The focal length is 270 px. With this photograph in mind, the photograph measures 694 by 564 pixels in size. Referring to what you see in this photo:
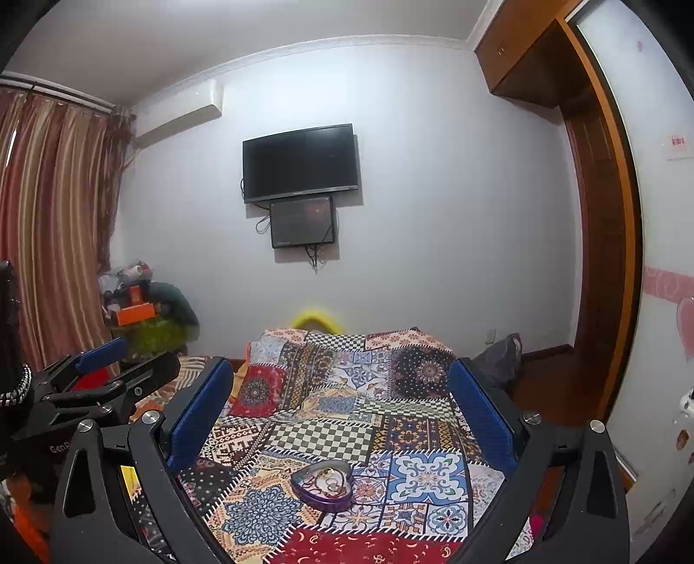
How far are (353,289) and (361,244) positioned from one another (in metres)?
0.283

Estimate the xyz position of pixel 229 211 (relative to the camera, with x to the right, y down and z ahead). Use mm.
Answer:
(-739, -510, 1670)

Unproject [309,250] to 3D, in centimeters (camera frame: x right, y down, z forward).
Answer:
(-17.6, -22.8, 166.5)

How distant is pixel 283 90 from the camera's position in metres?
1.490

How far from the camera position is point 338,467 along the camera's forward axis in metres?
0.374

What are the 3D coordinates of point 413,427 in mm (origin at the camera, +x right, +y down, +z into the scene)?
(160, 298, 496)

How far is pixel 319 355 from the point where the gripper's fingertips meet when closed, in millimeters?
843

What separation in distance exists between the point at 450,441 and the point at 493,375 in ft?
3.747

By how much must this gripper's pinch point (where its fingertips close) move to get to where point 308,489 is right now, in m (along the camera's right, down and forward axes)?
(-0.047, 0.275, 0.196)

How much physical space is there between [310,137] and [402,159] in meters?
0.590

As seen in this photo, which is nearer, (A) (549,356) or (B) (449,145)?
(B) (449,145)

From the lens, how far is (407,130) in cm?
147.4

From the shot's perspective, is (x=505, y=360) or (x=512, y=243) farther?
(x=512, y=243)

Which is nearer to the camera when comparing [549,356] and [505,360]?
[505,360]

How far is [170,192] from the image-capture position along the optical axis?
168.4 cm

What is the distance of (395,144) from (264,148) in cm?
83.1

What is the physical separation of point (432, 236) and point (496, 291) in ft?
1.951

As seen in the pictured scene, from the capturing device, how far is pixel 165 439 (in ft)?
0.200

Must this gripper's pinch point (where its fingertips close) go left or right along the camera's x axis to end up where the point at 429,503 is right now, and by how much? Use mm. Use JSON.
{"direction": "right", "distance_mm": 135}

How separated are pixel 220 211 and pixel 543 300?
2.422 m

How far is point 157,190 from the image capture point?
5.550ft

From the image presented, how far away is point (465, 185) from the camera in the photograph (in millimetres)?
1498

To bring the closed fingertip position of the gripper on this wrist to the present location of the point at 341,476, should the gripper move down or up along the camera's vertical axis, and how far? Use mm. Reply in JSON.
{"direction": "down", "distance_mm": 268}

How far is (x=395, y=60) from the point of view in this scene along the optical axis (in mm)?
1374

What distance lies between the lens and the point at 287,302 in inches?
68.41
